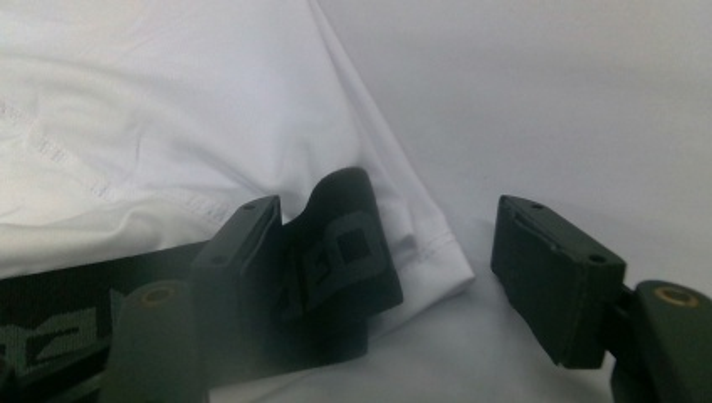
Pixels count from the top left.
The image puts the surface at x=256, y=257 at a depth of 7.7 centimetres.
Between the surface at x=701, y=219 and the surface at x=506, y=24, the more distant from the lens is the surface at x=506, y=24.
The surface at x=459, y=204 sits 11.4 centimetres from the camera.
